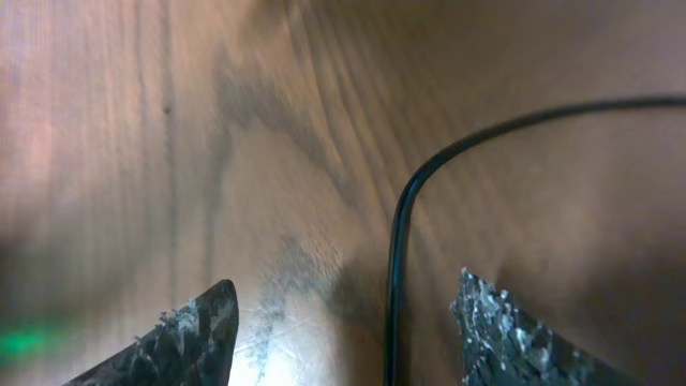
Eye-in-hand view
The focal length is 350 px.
Camera-to-point <586, 317> range in cm? Roughly is fine. Answer in a sentence. Point <586, 317> is at a depth of 11 cm.
Give me the direct distance from point <103, 213> to point <637, 174>. I need it in cm. Roughly is fine. Answer in a sentence. The distance of point <103, 213> from point <637, 174> is about 22 cm.
How far back from the lens is point <637, 174> in cm? Roughly is fine. Answer in a sentence. The distance between the lens and point <637, 174> is 12 cm.
